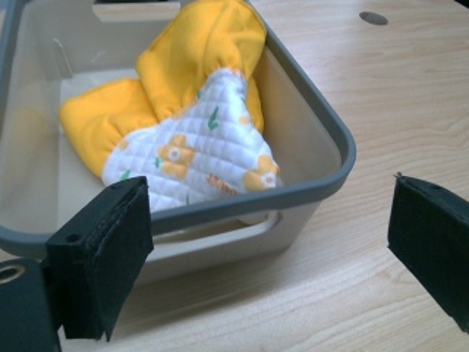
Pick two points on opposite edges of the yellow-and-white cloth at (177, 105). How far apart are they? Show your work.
Real size ~ 15.3 cm
Edges: (63, 128), (256, 90)
Size in the image = sqrt((256 - 63)**2 + (128 - 90)**2) = 197 px
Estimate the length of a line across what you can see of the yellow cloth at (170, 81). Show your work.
Real size ~ 16.3 cm
Edges: (60, 113), (259, 57)
Size in the image = sqrt((259 - 60)**2 + (113 - 57)**2) = 207 px
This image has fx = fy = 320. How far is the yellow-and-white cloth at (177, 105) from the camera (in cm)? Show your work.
Depth = focal length * real size / size in the image = 320 * 15.3 / 197 = 24.9 cm
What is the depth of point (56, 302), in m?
0.063
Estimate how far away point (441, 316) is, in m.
0.217
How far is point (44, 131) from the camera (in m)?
0.241
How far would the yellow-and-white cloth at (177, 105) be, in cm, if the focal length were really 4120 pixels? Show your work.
Depth = focal length * real size / size in the image = 4120 * 15.3 / 197 = 320.0 cm
